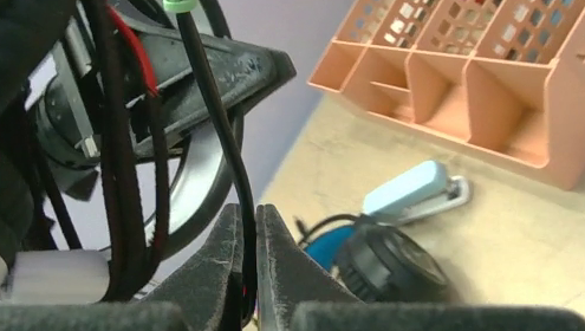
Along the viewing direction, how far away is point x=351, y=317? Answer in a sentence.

I'd estimate 1.3 in.

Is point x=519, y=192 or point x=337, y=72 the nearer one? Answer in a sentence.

Point x=519, y=192 is closest.

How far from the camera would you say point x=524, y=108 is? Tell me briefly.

19.2 in, roughly.

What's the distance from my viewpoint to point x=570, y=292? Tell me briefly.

About 15.4 in from the camera.

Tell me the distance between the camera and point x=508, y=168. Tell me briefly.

Looks like 18.6 in.

